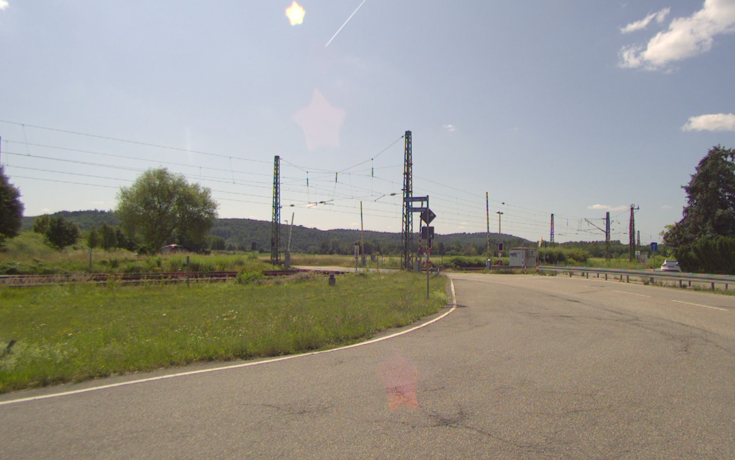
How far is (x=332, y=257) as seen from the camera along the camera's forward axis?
210ft

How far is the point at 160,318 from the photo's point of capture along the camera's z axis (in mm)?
10193

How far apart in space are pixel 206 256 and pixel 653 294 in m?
35.7

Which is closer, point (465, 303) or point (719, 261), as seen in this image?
point (465, 303)

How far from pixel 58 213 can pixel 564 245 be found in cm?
7463

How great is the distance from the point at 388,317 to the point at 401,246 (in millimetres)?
26664

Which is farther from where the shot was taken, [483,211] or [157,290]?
[483,211]

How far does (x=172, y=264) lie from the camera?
39.6m

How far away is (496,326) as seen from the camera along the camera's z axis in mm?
9281

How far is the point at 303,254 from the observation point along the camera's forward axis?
219 feet

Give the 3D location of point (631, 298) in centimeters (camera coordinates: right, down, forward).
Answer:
(913, 227, 1577)

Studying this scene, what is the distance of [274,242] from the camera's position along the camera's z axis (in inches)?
1920

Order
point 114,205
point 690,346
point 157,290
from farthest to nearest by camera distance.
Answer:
point 114,205 → point 157,290 → point 690,346

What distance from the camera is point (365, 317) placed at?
10.3 meters

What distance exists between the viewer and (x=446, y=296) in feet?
52.4

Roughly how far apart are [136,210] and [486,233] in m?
44.4

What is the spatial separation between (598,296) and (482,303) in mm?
5840

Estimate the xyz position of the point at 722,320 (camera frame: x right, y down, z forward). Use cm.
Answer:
(845, 207, 1081)

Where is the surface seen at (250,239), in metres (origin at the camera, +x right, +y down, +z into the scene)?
(-12.39, 0.96, 49.16)

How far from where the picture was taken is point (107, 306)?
14.1m

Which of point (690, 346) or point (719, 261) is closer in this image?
point (690, 346)

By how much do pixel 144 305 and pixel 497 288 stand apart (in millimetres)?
13321

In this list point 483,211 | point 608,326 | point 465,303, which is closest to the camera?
point 608,326
